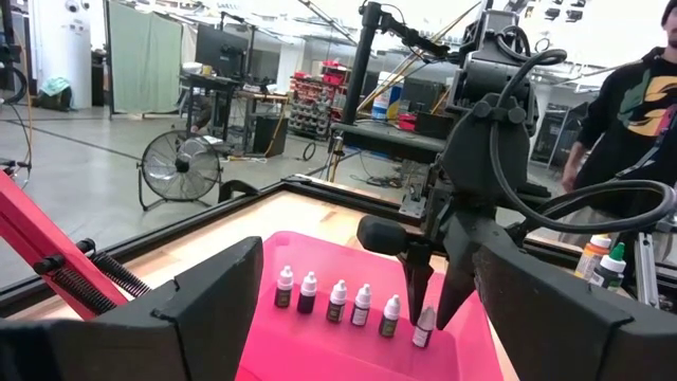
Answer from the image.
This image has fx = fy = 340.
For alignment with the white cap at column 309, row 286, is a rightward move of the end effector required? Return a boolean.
False

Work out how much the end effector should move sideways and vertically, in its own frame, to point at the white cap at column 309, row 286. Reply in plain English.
The alignment correction needed for the white cap at column 309, row 286 in the end effector's frame is 5.1 cm to the left and 19.6 cm down.

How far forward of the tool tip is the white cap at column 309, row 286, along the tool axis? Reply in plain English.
Counting only the direction the gripper points, the white cap at column 309, row 286 is ahead of the jaw tips by 26.2 cm.

